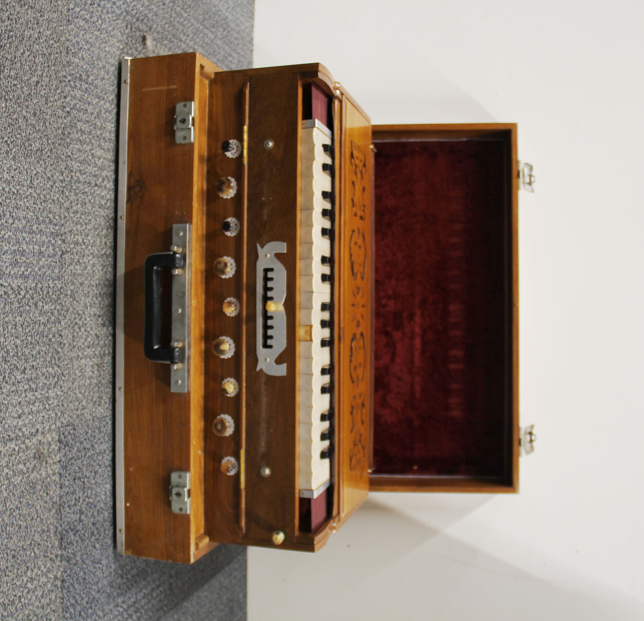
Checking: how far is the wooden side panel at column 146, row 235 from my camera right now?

The depth is 89cm.

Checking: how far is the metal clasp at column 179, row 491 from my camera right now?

The depth is 86cm.

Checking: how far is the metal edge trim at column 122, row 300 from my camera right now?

The depth is 91cm.

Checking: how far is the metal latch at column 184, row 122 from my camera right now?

The depth is 86cm.

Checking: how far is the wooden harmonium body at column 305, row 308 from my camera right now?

The depth is 86cm.

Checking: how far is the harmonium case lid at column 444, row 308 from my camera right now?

The depth is 115cm.

